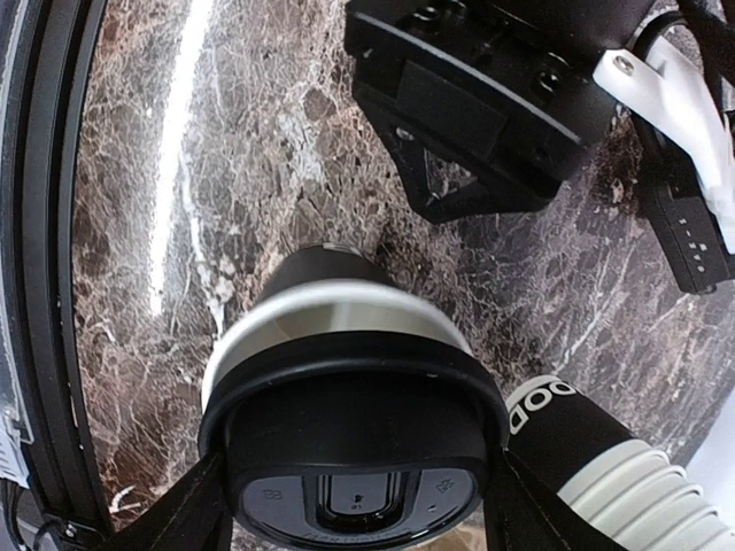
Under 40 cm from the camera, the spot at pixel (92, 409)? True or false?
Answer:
True
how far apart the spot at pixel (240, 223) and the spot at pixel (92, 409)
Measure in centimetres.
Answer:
17.5 cm
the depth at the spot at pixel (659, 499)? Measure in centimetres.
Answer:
13.0 cm
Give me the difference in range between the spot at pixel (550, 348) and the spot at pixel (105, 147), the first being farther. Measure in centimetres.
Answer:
8.1 cm
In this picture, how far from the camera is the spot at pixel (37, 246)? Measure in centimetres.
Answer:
18.2 cm
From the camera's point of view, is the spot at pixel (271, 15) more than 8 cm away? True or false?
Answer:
True
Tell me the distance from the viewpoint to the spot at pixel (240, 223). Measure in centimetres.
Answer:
19.8 cm
